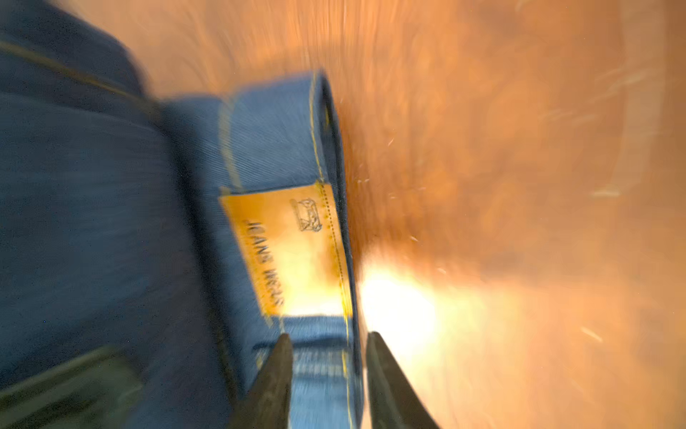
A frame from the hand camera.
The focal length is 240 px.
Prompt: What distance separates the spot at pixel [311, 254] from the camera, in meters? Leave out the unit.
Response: 0.117

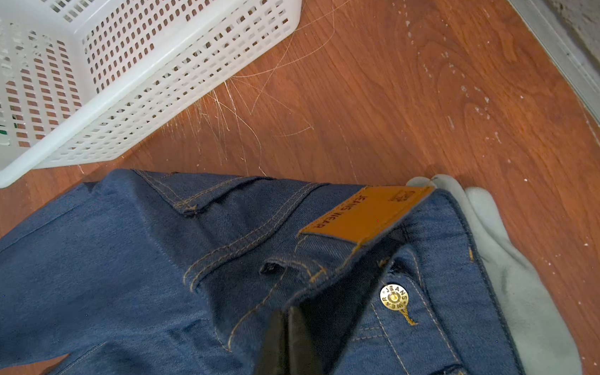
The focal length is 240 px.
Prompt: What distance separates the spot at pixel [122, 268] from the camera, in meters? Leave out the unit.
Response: 0.260

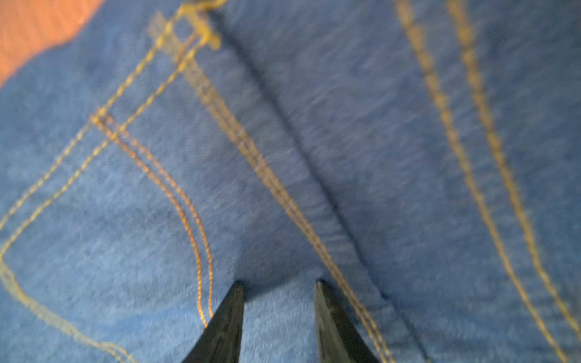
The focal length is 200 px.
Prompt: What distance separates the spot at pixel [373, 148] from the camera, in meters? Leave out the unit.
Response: 0.067

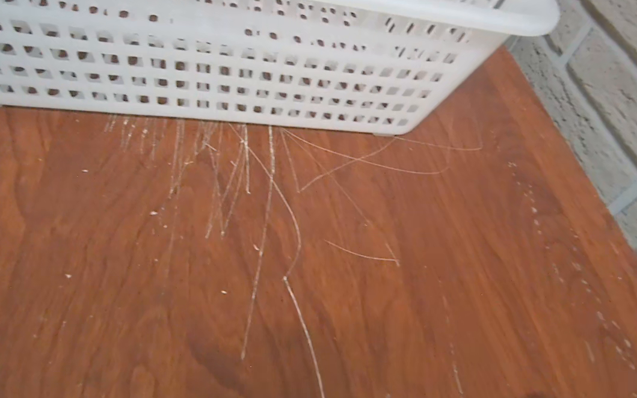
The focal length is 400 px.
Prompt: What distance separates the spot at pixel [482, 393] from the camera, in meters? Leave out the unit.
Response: 0.192

